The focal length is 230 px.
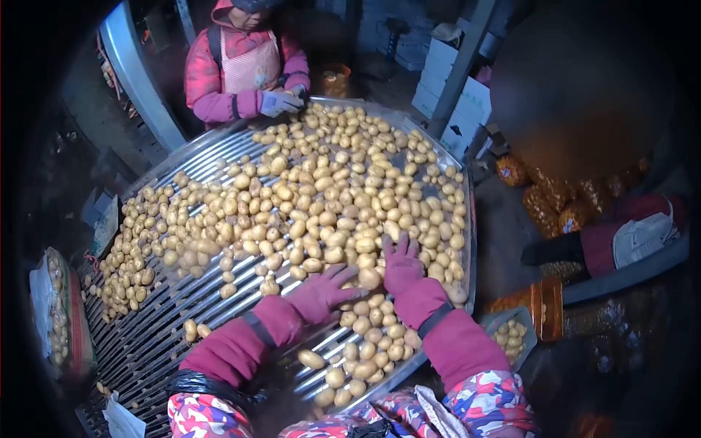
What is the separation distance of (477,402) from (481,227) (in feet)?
5.067

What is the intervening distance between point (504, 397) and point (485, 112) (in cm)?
147.2

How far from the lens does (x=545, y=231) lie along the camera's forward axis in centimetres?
135.2

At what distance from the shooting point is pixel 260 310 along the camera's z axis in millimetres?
356

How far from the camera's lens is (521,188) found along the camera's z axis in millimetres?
1514

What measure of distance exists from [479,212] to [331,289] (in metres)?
1.533

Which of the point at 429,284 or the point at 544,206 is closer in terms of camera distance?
the point at 429,284

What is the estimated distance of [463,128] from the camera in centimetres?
131.3

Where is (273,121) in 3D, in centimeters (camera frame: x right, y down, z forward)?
(-31.5, -42.3, 64.8)

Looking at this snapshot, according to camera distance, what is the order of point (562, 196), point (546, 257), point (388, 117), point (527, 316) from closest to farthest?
point (527, 316)
point (388, 117)
point (562, 196)
point (546, 257)

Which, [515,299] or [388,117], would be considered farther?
[515,299]

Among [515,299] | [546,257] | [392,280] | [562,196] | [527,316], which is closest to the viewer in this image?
[392,280]

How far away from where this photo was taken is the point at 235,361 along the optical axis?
0.262 m

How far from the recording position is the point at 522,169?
1392mm

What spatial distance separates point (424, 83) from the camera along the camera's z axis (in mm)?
1479

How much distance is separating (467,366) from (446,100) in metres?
1.459

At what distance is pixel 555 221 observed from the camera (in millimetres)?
1271

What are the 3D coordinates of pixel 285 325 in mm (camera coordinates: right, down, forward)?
(-138, 142, 356)

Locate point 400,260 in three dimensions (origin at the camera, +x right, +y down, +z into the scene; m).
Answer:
(0.078, 0.037, 0.497)

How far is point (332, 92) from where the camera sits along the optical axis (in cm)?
102.6

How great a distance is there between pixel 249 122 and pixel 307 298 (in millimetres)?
681

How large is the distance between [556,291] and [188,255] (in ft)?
4.662

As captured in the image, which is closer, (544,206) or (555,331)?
(555,331)
